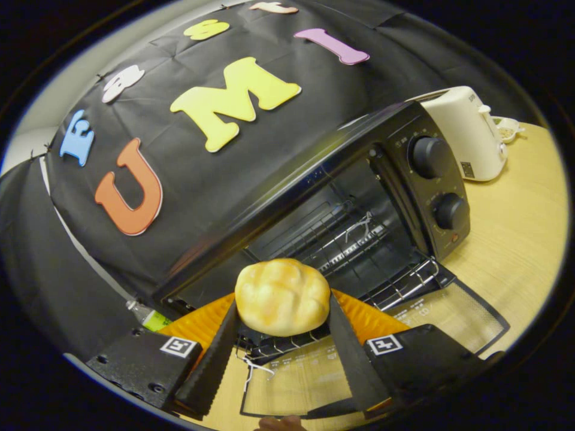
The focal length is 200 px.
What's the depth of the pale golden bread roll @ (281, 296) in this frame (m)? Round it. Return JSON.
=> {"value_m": 0.11}
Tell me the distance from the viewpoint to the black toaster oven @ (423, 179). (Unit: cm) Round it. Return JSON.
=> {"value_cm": 12}
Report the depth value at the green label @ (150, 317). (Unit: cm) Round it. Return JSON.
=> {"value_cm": 27}
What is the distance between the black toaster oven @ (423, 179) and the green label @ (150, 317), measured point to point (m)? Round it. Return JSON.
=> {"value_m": 0.50}
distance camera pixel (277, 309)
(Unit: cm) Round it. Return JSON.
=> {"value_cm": 11}
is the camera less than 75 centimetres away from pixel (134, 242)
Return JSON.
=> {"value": true}
